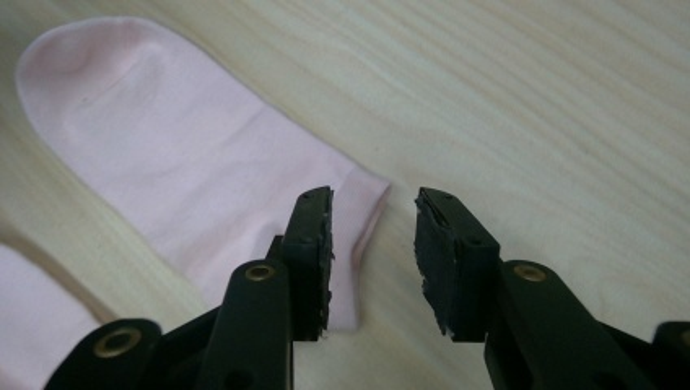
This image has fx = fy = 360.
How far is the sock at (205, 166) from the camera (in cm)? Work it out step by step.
Actual size: about 8.2 cm
Edges: (151, 245), (255, 96)
Size in the image = sqrt((255 - 151)^2 + (245 - 96)^2) = 182 px
Depth = focal length * actual size / size in the image = 360 * 8.2 / 182 = 16.2 cm
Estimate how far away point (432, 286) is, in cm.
9.2
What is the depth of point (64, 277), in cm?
15.5
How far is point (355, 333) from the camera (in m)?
0.141
